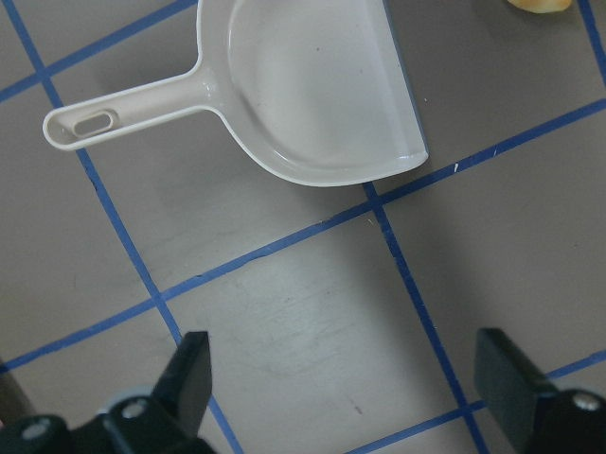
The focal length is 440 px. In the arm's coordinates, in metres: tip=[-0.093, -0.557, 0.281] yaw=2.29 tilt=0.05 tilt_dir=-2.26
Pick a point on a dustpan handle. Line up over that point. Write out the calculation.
Dustpan handle: pixel (74, 127)
Where the gripper would land: (331, 222)
Gap right in the image ≈ -0.199 m
Gap up in the image ≈ 0.090 m
Image right, in the arm's axes = (cos(yaw), sin(yaw)) = (cos(2.29), sin(2.29)) = (-0.659, 0.752)
Image up, in the arm's axes = (-sin(yaw), cos(yaw)) = (-0.752, -0.659)
Move = gap right × image right + gap up × image up = -0.199 × (-0.659, 0.752) + 0.090 × (-0.752, -0.659) = (0.063, -0.209) m
New position = tip + move = (-0.093, -0.557) + (0.063, -0.209) = (-0.030, -0.766) m
Distance to move = √(0.063² + (-0.209)²) = 0.218 m
Lined up to begin with (within 0.02 m)? 0.218 ≥ 0.02, so no
